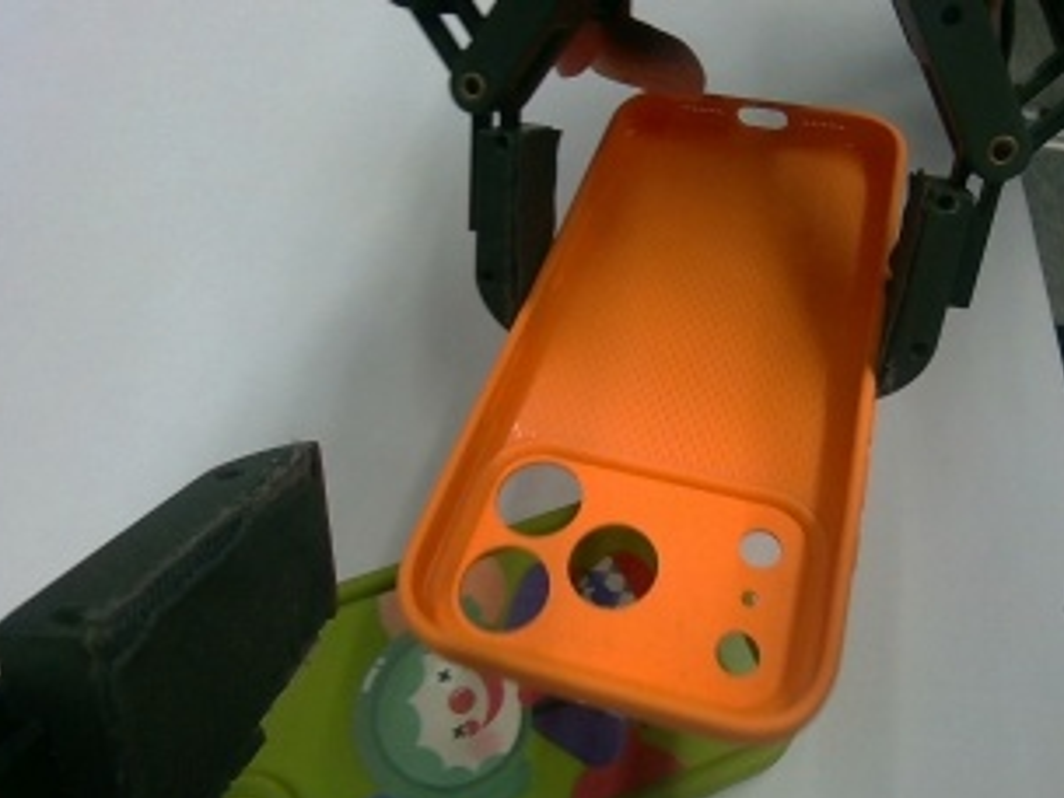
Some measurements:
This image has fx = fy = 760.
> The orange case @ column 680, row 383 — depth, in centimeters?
The orange case @ column 680, row 383 sits about 16.4 centimeters away.
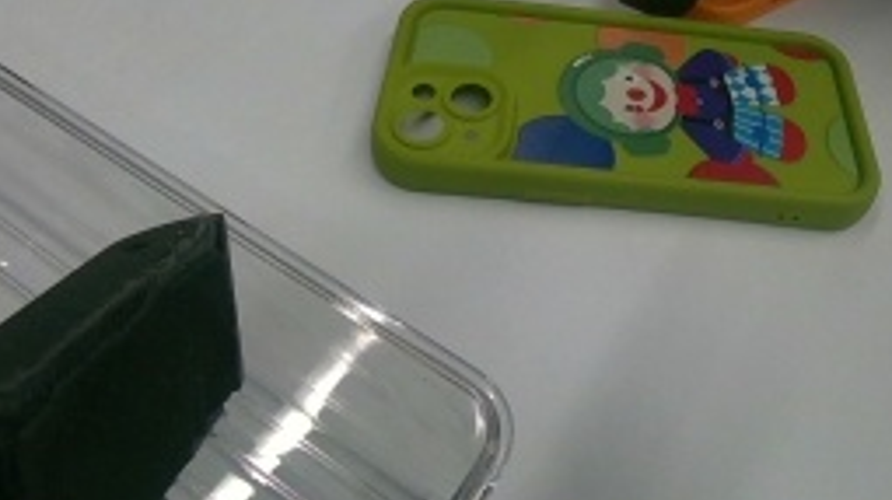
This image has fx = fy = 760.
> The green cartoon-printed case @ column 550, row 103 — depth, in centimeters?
The green cartoon-printed case @ column 550, row 103 sits about 23.3 centimeters away.
